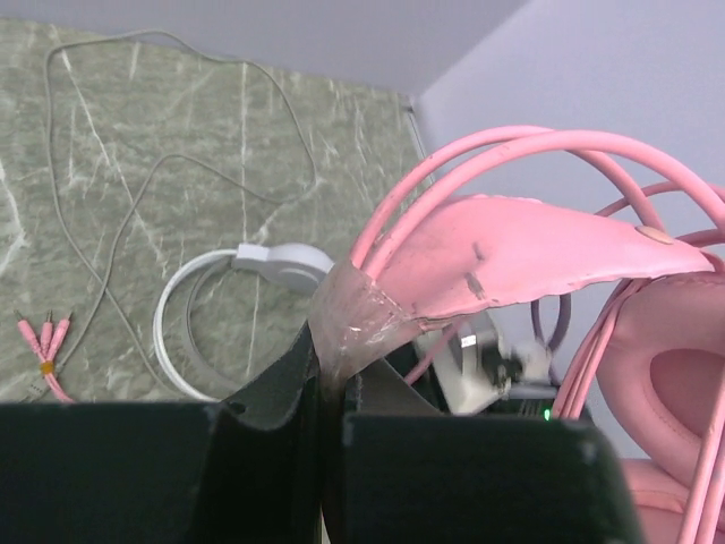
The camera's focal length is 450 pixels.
1. Which one is more distant from the lens: the spot at [264, 201] or the spot at [497, 493]?
The spot at [264, 201].
2. How far back from the lens is the spot at [34, 20]? (in mm)
About 501 mm.
3. how far is it the spot at [511, 58] to the spot at [25, 124]
(in mm)
About 719 mm.
4. distance from camera to the spot at [642, 74]? (in mm)
About 623 mm.
5. Please give distance of the spot at [497, 493] from the spot at [642, 74]. (in mm)
About 771 mm.
